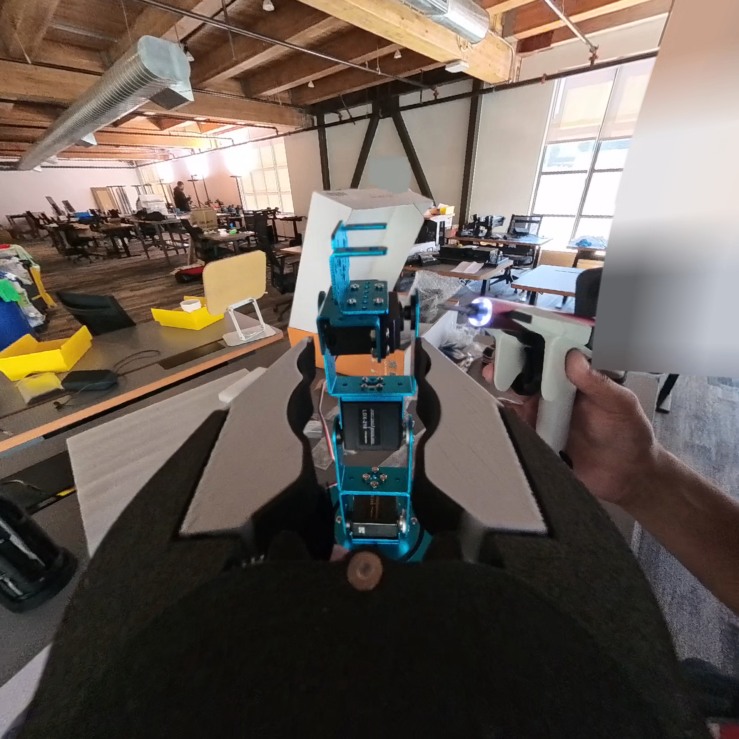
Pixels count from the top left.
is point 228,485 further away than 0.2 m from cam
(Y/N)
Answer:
N
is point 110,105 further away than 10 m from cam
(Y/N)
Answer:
N
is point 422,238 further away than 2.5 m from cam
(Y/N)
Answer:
Y
